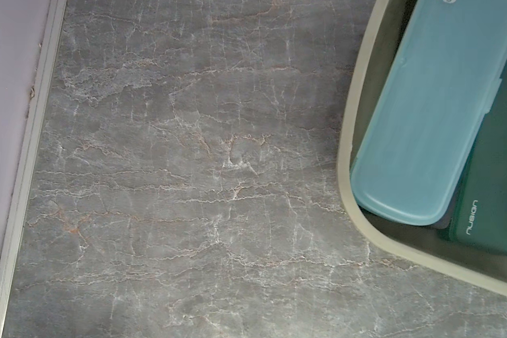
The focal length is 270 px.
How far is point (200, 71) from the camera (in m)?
0.278
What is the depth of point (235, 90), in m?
0.274
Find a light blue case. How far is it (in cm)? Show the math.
Pixel: (443, 80)
Endpoints: (391, 67), (490, 105)
Span in the image = √((490 − 391)² + (105 − 67)²) = 106 px
True span ≈ 7.8 cm
Distance = focal length × true span ÷ span in the image = 270 × 7.8 ÷ 106 = 19.9 cm
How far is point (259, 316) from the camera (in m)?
0.268
